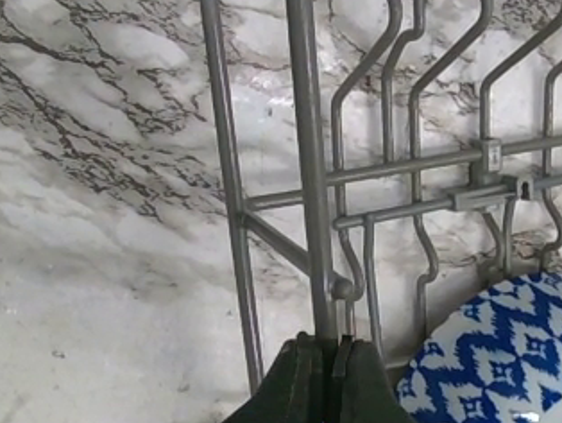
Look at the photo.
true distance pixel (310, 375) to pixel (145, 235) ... 11.4 cm
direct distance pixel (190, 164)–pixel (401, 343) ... 10.5 cm
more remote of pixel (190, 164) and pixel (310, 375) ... pixel (190, 164)
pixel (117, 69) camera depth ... 20.7 cm
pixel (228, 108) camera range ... 19.7 cm
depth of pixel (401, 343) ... 26.0 cm
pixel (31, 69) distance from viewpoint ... 19.9 cm
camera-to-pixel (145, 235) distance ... 21.9 cm
